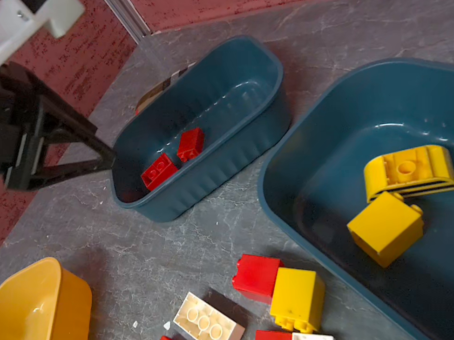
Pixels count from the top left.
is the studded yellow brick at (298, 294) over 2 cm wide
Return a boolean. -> true
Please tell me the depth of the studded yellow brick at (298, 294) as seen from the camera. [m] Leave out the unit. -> 0.249
